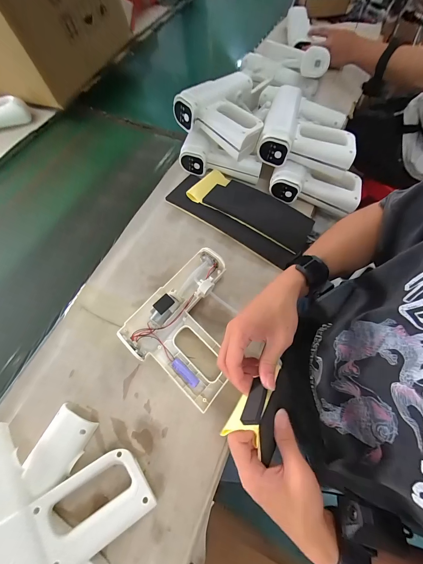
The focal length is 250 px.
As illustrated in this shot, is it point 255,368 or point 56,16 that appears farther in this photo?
point 56,16

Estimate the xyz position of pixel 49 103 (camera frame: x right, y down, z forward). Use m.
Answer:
(-0.421, -0.465, 0.649)

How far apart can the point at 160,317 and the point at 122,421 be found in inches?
6.40

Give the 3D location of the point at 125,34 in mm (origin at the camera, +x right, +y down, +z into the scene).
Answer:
(-255, -734, 738)

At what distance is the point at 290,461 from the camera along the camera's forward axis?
259mm

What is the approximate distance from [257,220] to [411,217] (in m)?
0.246

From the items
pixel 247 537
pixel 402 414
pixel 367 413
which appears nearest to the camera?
pixel 402 414

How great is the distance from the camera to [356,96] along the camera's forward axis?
2.350 feet

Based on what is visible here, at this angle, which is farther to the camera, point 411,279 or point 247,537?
point 247,537

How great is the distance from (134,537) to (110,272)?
0.387m

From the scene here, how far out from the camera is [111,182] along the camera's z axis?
1.959 ft

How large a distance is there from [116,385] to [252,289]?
27.4cm

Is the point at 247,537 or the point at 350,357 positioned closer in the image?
the point at 350,357

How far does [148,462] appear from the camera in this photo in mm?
349

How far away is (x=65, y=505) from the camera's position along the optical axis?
332mm

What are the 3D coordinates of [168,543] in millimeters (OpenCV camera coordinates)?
(-54, 329, 314)

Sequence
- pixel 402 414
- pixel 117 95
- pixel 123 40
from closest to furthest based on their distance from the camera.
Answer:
pixel 402 414 < pixel 123 40 < pixel 117 95

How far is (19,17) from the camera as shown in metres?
0.503

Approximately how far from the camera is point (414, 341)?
245mm

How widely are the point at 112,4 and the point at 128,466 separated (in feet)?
3.389

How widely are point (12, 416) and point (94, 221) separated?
42.8 centimetres

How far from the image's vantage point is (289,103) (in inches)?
24.18

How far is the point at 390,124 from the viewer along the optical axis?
33.06 inches
